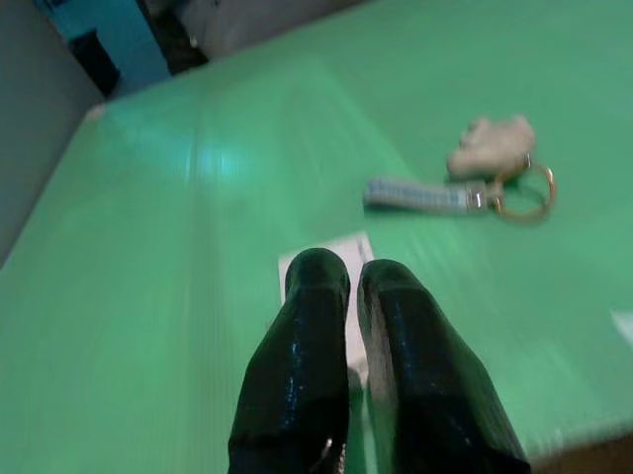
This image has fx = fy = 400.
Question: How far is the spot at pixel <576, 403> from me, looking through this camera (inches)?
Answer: 5.9 in

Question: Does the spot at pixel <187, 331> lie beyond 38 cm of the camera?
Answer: no

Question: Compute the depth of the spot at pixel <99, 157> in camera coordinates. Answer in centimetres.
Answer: 40.1 cm

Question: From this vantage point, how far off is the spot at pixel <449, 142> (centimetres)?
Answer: 26.0 cm

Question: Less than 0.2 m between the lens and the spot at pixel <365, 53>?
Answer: no

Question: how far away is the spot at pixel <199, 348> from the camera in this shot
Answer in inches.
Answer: 8.3 in

